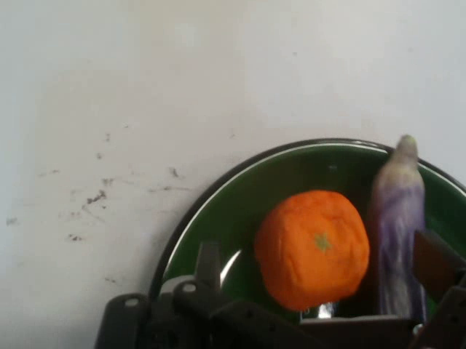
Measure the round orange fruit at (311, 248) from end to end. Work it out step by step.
Physical span ≈ 5.9 cm
Edges: (296, 194), (327, 303)
Span in pixels = √((327 − 296)² + (303 − 194)²) = 113 px
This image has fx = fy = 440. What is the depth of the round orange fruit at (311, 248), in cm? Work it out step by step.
Distance from the camera = focal length × physical span / span in pixels = 440 × 5.9 / 113 = 23.0 cm
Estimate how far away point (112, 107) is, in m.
0.289
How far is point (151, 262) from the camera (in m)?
0.258
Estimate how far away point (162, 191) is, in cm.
27.4
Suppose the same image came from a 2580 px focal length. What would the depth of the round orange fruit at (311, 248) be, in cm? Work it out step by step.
Distance from the camera = focal length × physical span / span in pixels = 2580 × 5.9 / 113 = 134.7 cm
